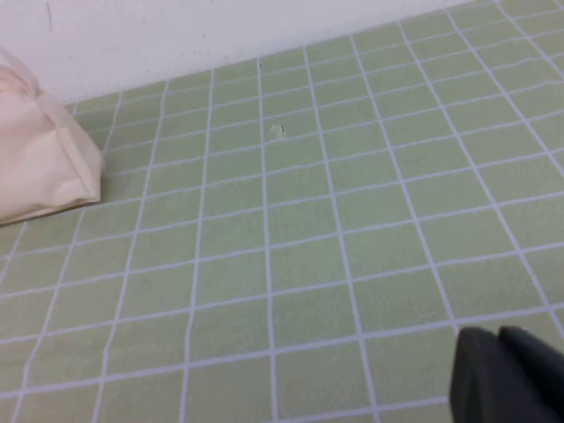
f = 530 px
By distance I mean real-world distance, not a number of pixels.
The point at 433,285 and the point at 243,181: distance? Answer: It comes to 17.5 centimetres.
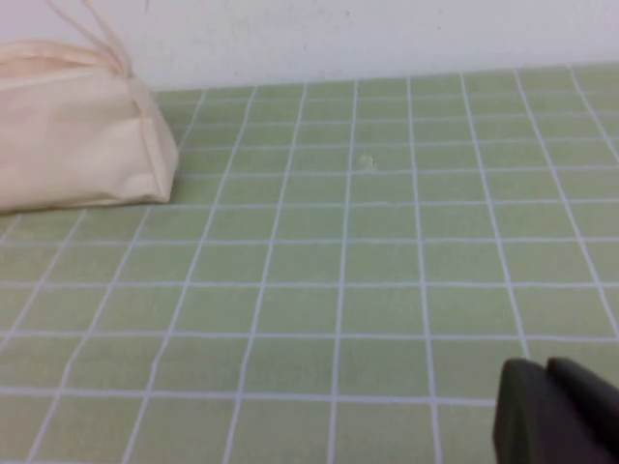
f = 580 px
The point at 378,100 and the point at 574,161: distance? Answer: It comes to 18.3 centimetres.
